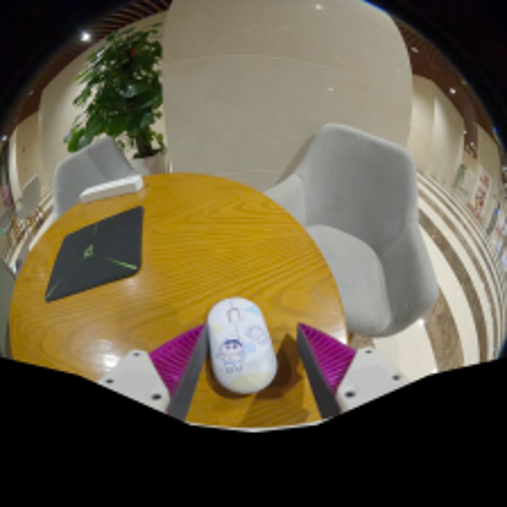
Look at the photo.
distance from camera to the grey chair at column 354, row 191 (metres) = 0.77
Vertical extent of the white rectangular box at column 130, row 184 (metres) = 0.03
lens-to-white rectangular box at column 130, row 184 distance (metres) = 0.42
